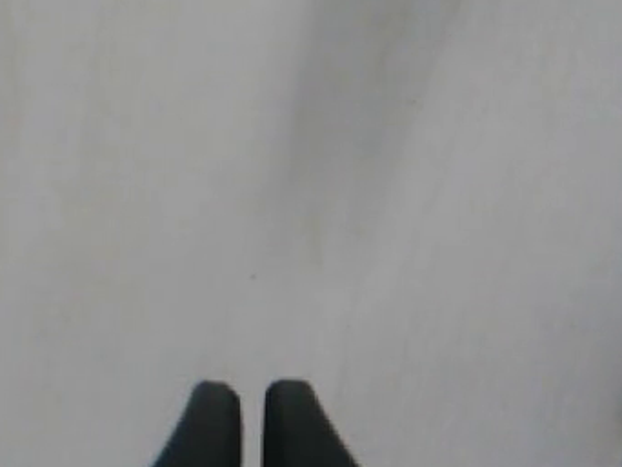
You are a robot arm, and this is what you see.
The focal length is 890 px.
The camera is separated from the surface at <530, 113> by 14.0 cm.
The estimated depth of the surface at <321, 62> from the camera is 13.6 cm.
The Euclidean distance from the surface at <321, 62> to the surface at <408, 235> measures 3.0 cm.
